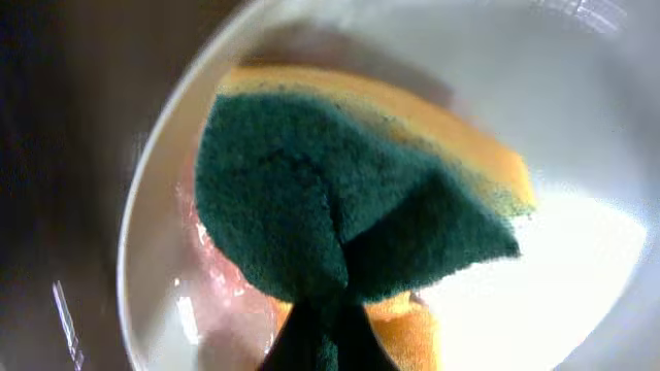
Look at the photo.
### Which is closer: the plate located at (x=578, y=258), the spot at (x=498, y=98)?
spot at (x=498, y=98)

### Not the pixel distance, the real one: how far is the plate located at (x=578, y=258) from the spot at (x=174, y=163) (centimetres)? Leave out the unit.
13.9

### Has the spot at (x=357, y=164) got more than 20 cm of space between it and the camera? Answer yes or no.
No

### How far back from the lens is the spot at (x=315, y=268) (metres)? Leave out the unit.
0.091

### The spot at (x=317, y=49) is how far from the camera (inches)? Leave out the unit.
3.6

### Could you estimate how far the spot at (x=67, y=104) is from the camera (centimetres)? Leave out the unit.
8.3

